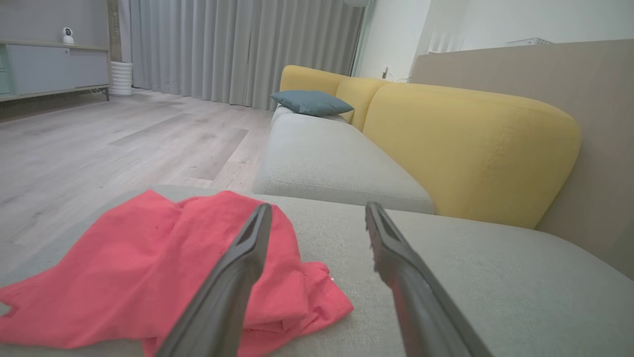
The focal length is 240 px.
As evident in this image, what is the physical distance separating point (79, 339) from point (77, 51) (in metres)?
2.763

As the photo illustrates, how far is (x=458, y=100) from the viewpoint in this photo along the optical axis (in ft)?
2.696

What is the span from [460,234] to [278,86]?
3465mm

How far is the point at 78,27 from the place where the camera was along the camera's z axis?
2.208 m

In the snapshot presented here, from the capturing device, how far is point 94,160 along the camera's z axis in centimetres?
123.0

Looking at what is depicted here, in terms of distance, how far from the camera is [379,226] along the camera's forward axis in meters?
0.090

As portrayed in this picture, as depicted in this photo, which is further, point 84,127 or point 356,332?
point 84,127

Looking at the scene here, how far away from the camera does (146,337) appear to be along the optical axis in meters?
0.188

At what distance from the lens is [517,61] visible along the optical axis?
3.013 ft

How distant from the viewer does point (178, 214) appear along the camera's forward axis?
25.6 cm

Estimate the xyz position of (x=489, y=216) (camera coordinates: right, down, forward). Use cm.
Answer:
(51.0, 8.1, 70.2)

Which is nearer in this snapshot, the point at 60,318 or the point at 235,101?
the point at 60,318

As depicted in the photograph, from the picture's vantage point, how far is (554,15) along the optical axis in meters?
1.023

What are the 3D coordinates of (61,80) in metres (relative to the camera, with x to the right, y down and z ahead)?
(-2.018, -0.858, 1.791)

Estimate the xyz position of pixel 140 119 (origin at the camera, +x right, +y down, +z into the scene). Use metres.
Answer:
(-1.510, -0.599, 2.031)

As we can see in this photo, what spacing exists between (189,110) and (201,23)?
1327mm

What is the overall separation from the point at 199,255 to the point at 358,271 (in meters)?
0.204

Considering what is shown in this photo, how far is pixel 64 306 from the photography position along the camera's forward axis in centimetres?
19.7

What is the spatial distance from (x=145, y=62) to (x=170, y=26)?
59.3cm

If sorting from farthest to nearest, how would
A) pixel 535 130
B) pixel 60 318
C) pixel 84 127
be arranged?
pixel 84 127, pixel 535 130, pixel 60 318

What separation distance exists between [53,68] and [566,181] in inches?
120.14

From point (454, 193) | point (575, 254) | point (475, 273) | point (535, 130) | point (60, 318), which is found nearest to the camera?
point (60, 318)

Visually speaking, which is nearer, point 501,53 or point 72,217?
point 72,217
